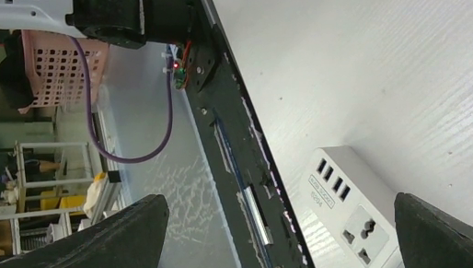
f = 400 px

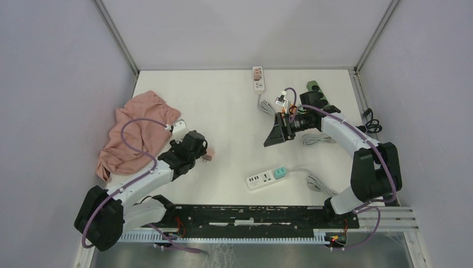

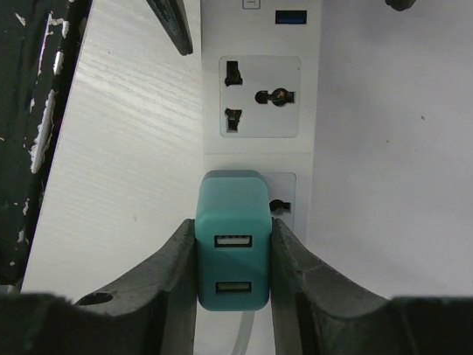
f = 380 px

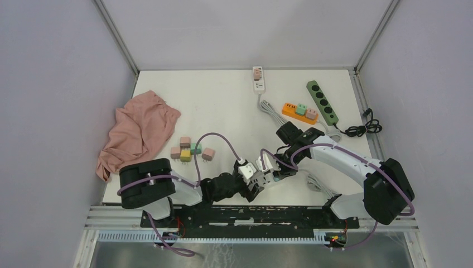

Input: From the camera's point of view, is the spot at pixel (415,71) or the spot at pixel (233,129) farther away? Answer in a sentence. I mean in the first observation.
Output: For the spot at pixel (233,129) versus the spot at pixel (415,71), the deeper object is the spot at pixel (233,129).
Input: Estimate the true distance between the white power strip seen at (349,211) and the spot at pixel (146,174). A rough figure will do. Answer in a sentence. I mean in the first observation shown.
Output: The real-world distance between the white power strip seen at (349,211) and the spot at pixel (146,174) is approximately 53 centimeters.
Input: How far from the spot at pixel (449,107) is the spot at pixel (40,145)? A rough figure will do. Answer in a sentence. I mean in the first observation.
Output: Going straight from the spot at pixel (40,145) to the spot at pixel (449,107) covers 520 centimeters.
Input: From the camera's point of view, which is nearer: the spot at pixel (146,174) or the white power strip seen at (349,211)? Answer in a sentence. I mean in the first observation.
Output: Of the spot at pixel (146,174) and the white power strip seen at (349,211), the lower depth value goes to the white power strip seen at (349,211).
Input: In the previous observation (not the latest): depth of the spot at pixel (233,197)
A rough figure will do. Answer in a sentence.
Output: The camera sees the spot at pixel (233,197) at a depth of 13 centimeters.
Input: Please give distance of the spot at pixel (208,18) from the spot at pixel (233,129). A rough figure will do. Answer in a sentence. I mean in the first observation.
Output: The real-world distance between the spot at pixel (208,18) and the spot at pixel (233,129) is approximately 15 centimeters.
